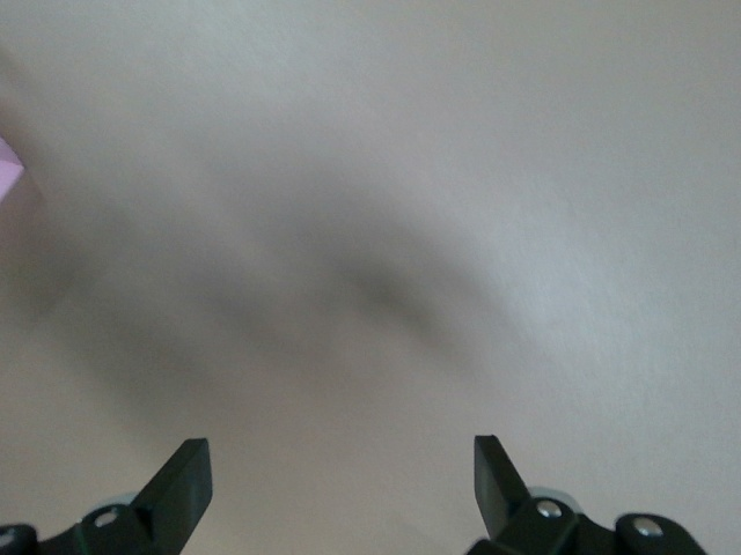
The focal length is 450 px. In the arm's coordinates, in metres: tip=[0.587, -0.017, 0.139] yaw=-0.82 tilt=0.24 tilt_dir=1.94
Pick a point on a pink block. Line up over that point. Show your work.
Pink block: at (12, 168)
Where the gripper would land: (403, 361)
Gap right in the picture ≈ -0.323 m
Gap up in the picture ≈ 0.149 m
Picture right, in the arm's axes = (cos(yaw), sin(yaw)) = (cos(-0.82), sin(-0.82)) = (0.682, -0.731)
Picture up, in the arm's axes = (-sin(yaw), cos(yaw)) = (0.731, 0.682)
Move = gap right × picture right + gap up × picture up = -0.323 × (0.682, -0.731) + 0.149 × (0.731, 0.682) = (-0.111, 0.338) m
Target = tip + move = (0.587, -0.017) + (-0.111, 0.338) = (0.476, 0.321) m
Distance to move = √((-0.111)² + 0.338²) = 0.356 m
Lined up already (within 0.02 m)? 0.356 ≥ 0.02, so no
